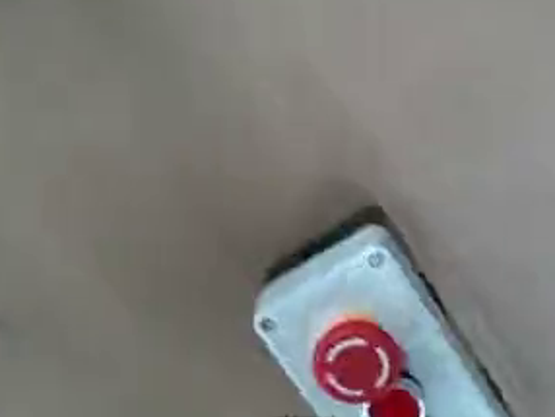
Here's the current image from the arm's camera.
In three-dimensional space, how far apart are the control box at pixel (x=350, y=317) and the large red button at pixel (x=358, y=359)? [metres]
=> 0.020 metres
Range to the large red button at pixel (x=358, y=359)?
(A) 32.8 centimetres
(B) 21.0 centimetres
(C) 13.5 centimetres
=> (A)
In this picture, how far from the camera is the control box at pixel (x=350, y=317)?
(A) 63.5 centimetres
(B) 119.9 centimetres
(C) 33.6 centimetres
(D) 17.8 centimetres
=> (C)
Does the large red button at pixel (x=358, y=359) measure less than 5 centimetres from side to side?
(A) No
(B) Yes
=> (B)
